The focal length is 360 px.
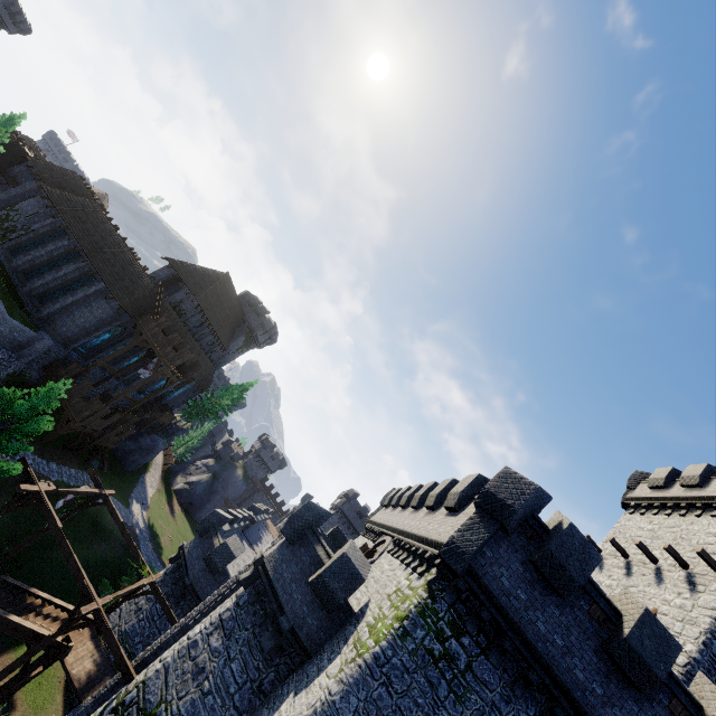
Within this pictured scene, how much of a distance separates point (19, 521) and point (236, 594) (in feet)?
64.8

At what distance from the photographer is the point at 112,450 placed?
47.2 m

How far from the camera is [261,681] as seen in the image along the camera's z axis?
43.5 feet

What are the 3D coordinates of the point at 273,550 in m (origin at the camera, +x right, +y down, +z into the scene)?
(-3.85, 8.80, 16.33)

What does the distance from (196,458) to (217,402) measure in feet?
75.1

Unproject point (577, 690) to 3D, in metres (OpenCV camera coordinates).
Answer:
(6.28, 9.51, 10.23)

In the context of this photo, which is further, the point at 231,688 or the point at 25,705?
the point at 25,705

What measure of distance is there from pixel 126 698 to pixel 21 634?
6.34 metres

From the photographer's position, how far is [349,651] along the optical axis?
37.4 ft

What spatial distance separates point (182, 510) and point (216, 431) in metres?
23.6

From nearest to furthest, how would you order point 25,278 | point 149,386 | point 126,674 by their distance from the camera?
point 126,674 → point 25,278 → point 149,386

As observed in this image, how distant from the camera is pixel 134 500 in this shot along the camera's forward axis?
149 feet

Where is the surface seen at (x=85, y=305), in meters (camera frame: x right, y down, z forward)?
(-23.64, -4.51, 31.06)

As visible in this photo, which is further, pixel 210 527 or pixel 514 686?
pixel 210 527

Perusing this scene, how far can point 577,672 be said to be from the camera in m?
10.4

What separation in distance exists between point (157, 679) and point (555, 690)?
14436 millimetres

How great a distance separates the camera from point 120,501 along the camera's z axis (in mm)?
41312

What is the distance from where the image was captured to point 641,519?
24969 mm

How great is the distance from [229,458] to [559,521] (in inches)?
2602

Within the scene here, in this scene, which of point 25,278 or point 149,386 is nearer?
point 25,278

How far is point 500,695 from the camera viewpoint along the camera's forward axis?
10383 millimetres

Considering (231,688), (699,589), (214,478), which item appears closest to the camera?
(231,688)

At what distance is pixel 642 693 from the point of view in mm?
10156
